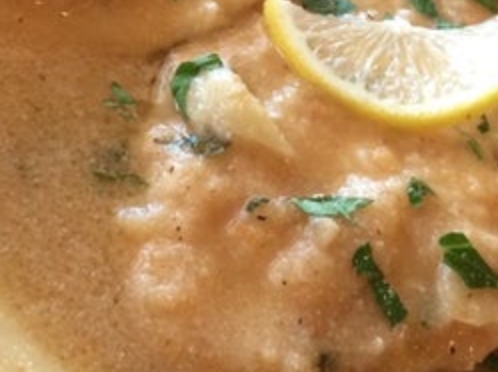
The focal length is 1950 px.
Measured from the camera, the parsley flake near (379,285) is 33.8 centimeters away.
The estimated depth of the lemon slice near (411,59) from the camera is 36.2 centimeters.
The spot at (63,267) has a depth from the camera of 33.1 centimeters.
